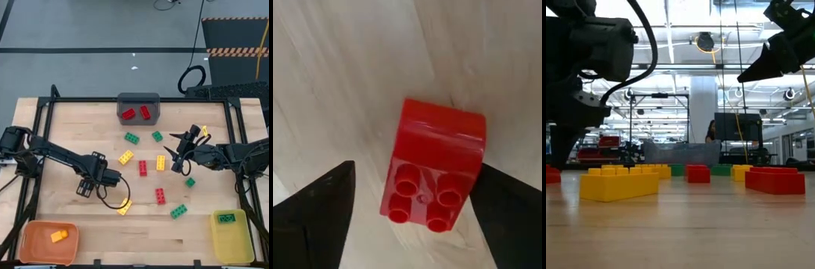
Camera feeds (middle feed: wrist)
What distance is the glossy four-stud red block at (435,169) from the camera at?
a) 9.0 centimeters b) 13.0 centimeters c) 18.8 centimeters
a
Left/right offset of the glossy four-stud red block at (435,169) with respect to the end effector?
Right: 0.6 centimeters
